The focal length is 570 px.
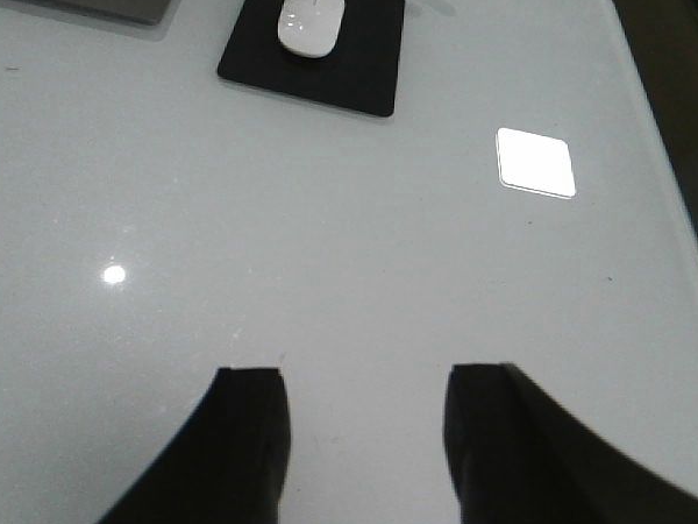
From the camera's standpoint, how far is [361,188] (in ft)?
1.554

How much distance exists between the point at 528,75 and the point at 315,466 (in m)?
0.469

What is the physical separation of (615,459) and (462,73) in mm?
562

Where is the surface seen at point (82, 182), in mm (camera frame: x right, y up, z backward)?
(-195, 58, -422)

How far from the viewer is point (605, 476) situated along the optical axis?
0.252 feet

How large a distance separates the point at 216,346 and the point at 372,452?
0.391ft

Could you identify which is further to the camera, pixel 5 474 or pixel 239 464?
pixel 5 474

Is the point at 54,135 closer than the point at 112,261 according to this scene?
No

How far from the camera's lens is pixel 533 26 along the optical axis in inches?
26.39

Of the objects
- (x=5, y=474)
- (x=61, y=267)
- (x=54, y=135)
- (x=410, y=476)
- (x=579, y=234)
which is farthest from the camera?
(x=579, y=234)

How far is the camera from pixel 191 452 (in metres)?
0.088

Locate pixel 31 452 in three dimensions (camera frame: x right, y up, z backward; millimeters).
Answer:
(-173, -104, -318)

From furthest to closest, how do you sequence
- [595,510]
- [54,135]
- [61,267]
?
[54,135]
[61,267]
[595,510]

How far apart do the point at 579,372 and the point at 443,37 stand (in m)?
0.385

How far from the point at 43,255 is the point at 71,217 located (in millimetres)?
35

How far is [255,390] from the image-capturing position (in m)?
0.103

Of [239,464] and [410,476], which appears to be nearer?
[239,464]

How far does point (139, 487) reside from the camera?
0.081 metres

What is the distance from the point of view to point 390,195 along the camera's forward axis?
1.562 feet

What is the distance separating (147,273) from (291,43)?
268 millimetres

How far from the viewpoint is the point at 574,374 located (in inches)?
16.35

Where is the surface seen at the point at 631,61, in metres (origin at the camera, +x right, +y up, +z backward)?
(0.329, 0.234, -0.668)

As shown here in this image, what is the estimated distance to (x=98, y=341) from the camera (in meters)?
0.359
